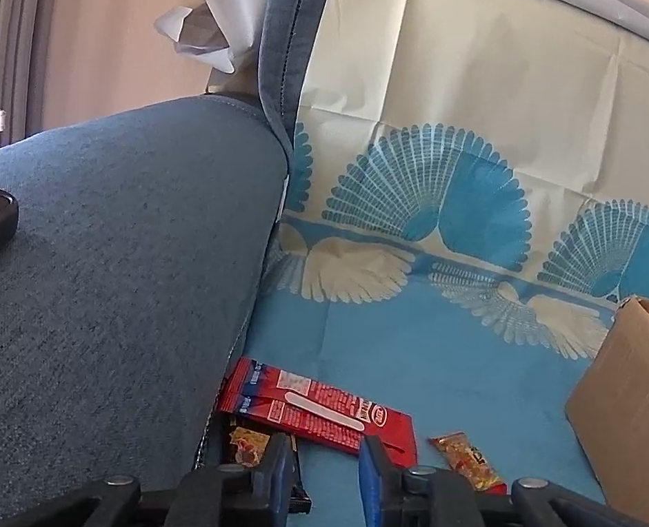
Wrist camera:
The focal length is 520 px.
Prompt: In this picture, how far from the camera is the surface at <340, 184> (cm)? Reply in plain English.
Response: Around 61.5 cm.

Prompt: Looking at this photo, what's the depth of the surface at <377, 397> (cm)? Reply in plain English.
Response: That's 39.9 cm.

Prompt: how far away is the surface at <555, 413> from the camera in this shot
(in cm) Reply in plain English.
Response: Maybe 43.1 cm.

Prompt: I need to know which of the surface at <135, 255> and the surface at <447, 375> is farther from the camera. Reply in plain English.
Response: That would be the surface at <447, 375>.

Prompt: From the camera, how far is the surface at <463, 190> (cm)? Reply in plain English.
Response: It's about 62.8 cm away.

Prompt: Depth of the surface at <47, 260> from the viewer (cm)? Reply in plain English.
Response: Close to 15.7 cm.

